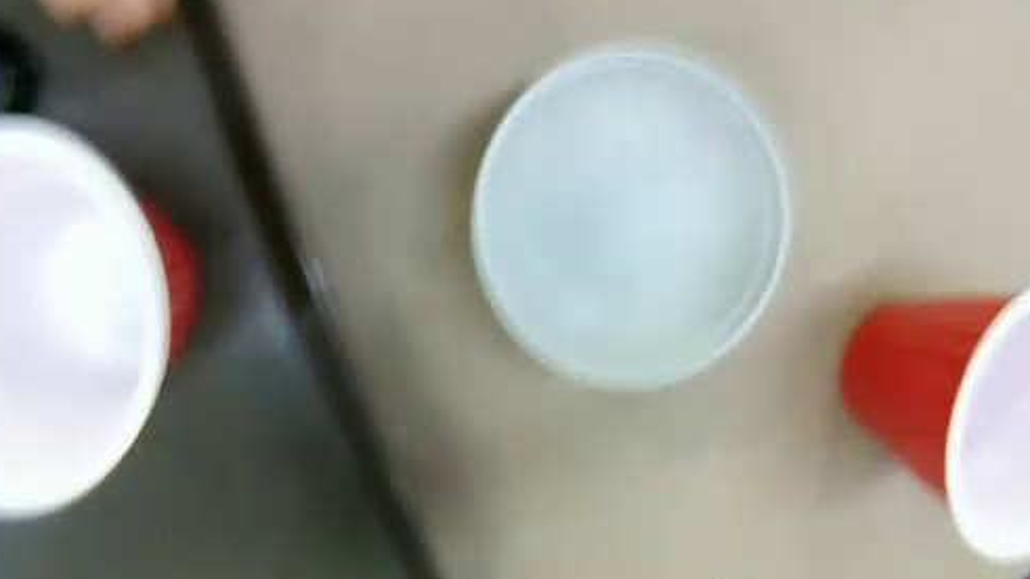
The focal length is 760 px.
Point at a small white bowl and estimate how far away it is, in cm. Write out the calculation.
Pixel: (630, 194)
Edges: (631, 47), (631, 389)
Size in the image = 389 - 47 = 342 px
Physical size ≈ 13.2 cm
Distance from the camera = focal length · physical size / size in the image = 760 · 13.2 / 342 = 29.3 cm
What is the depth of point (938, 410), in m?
0.237
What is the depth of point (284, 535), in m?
0.297
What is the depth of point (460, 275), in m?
0.293
